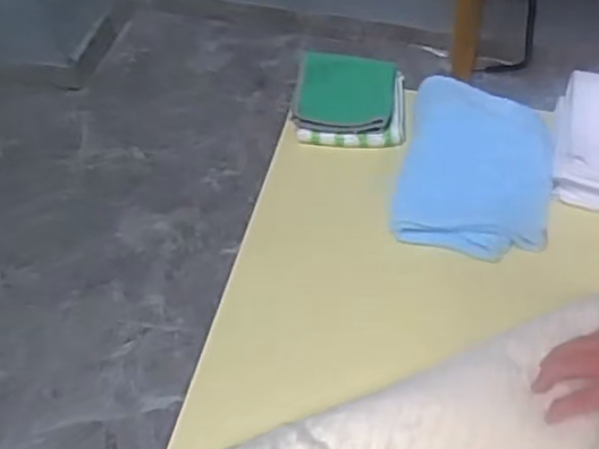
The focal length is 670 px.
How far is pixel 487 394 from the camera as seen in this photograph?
0.56 meters

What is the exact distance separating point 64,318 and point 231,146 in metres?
0.61

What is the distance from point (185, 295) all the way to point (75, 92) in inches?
31.31

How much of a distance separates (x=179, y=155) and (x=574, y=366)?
1.50 m

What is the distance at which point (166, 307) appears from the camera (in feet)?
5.38

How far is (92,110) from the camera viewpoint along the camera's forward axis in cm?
202.9

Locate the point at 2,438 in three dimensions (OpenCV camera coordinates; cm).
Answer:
(-59.7, 43.9, 148.6)

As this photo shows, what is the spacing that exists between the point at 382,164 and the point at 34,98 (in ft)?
5.28

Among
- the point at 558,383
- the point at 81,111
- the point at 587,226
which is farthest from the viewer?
the point at 81,111

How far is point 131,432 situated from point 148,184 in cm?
66.1

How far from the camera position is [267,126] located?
1927mm

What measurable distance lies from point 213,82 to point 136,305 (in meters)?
0.76

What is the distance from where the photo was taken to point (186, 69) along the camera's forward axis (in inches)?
83.96

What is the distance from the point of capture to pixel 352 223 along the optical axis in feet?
2.66

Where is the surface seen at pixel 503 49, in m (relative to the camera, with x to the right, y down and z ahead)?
(0.606, -0.524, 1.940)

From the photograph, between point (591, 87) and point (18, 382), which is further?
point (18, 382)

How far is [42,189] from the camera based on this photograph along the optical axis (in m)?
1.90

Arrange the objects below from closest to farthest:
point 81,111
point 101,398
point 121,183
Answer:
point 101,398 → point 121,183 → point 81,111

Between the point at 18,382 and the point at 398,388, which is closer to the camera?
the point at 398,388

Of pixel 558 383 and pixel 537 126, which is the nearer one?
pixel 558 383

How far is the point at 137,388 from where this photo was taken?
1512 mm

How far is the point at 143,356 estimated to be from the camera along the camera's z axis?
1.55 m

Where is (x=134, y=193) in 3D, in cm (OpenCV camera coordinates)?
(-41.3, -7.9, 181.3)
